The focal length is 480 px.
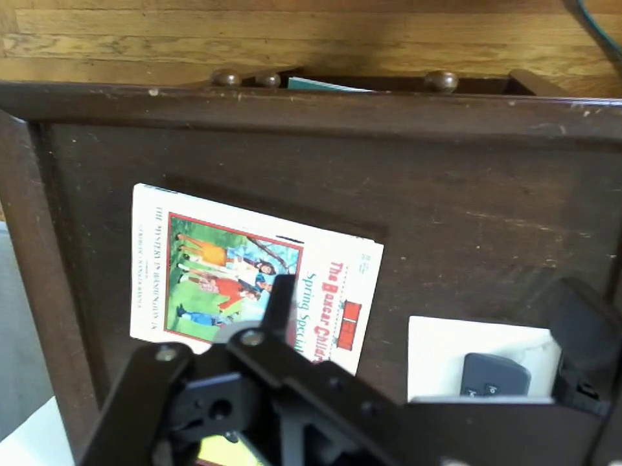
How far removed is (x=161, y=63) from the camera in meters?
1.14

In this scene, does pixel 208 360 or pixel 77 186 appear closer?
pixel 208 360

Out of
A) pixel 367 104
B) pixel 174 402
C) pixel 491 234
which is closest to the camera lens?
pixel 174 402

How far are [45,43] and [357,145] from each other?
1.16 meters

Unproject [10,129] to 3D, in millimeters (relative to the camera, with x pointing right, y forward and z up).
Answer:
(-236, 388, 81)

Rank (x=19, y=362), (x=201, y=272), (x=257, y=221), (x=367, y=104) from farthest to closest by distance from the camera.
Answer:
(x=19, y=362) > (x=201, y=272) > (x=257, y=221) > (x=367, y=104)

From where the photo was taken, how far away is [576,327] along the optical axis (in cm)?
14.1

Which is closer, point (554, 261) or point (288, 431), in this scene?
point (288, 431)

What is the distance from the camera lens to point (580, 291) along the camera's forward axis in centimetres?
14.0

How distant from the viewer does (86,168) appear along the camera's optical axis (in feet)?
1.33

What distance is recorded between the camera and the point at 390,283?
36.5 centimetres

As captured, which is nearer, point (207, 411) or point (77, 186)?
point (207, 411)

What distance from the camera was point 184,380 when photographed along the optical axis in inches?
4.01

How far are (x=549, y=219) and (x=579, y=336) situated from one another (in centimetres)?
19.6

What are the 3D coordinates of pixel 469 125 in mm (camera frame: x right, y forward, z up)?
(99, 292, 67)

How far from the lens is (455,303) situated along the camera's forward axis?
0.36m

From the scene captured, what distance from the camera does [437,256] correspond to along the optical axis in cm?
34.6

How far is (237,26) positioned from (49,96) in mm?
793

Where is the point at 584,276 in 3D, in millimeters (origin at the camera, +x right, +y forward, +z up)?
(188, 318, -30)

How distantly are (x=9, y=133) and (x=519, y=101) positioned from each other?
1.237 ft

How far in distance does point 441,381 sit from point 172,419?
0.33m

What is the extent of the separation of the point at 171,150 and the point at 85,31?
38.39 inches

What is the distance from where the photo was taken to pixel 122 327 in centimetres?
46.3
